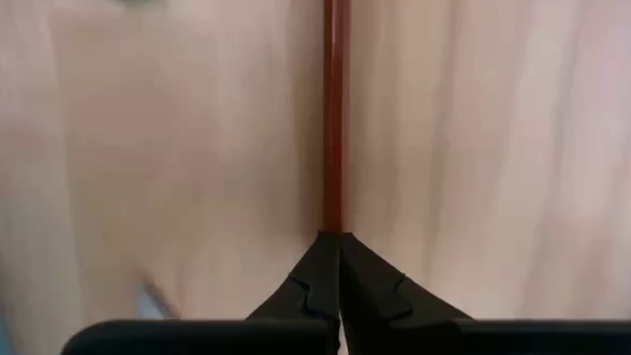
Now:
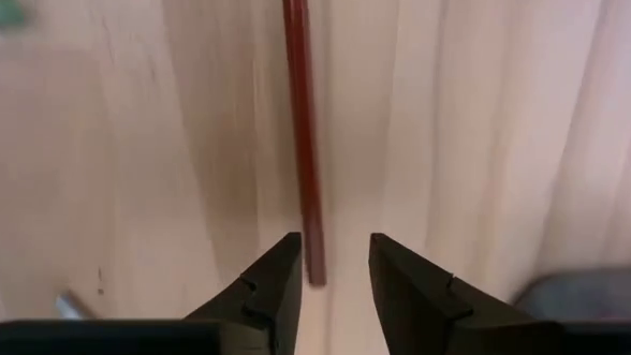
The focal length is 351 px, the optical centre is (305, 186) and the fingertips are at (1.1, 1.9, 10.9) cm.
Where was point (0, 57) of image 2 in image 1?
[123, 30]
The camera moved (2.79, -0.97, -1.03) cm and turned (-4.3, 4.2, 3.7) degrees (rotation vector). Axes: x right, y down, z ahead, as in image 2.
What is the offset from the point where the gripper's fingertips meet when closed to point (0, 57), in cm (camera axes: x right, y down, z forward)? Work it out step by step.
In image 1: (123, 30)
Lens distortion: small
With the camera's turn undone = (123, 30) rotated by (4.3, -4.2, -3.7) degrees = (70, 4)
Shift in x = 70 - 0 = 70 px
Pixels from centre = 70 - 305 = -235 px
Depth = (focal length * move right - pixels from centre * move ahead) / shift = (351 * 2.79 - (-235) * (-1.03)) / 70 = (979.29 - 242.05) / 70 = 737.24 / 70 = 10.5 cm
Right of the camera: about -9.3 cm
Down from the camera: about -3.9 cm
From the fingertips = (right, down, depth) - fingertips = (-9.3, -3.9, 10.5) - (1.1, 1.9, 10.9) = (-10.4, -5.8, -0.4) cm
Between the fingers? no
